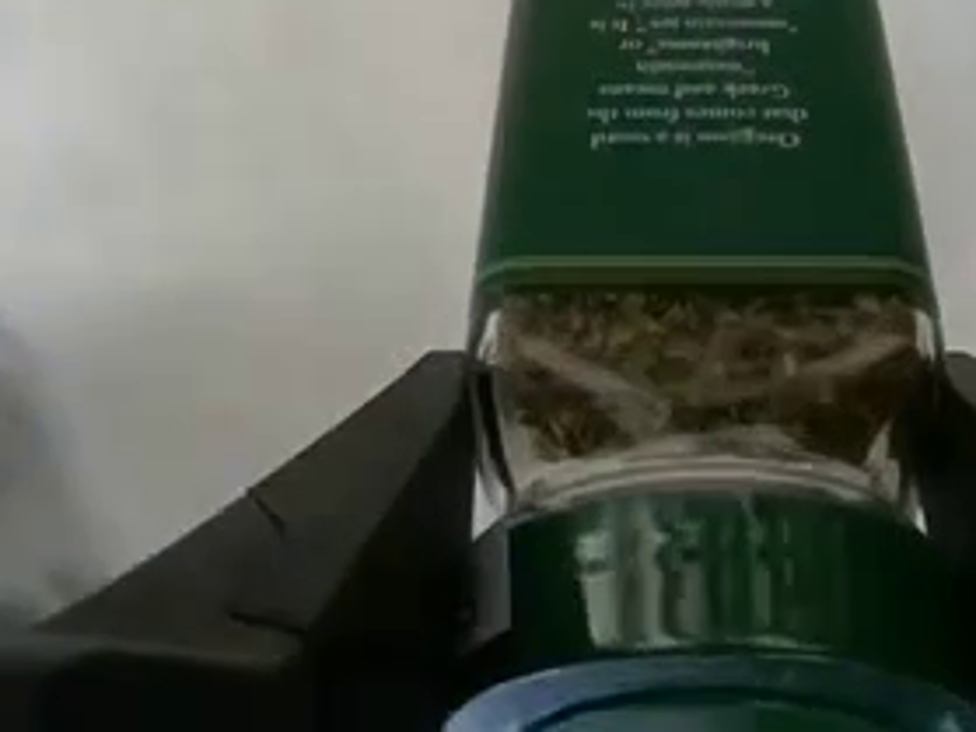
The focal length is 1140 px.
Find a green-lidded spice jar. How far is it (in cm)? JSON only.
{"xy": [715, 670], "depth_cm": 7.5}
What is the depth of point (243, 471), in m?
0.316
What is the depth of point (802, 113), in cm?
10.8
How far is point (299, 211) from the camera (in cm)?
29.8
